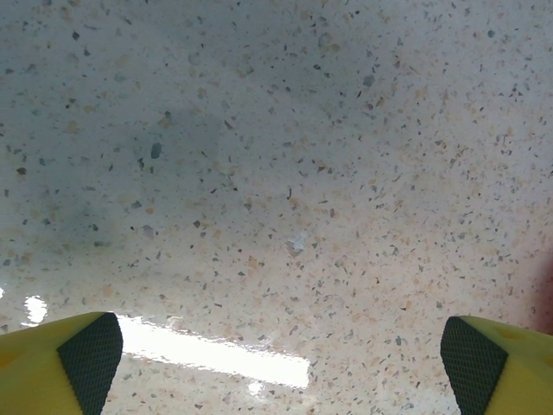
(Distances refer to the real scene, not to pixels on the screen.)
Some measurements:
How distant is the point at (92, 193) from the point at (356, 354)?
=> 12.9 centimeters
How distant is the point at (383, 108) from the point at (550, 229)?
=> 11.9 centimeters
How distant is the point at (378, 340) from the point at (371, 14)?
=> 13.9 centimeters
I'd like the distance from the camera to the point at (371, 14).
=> 12.8 centimeters
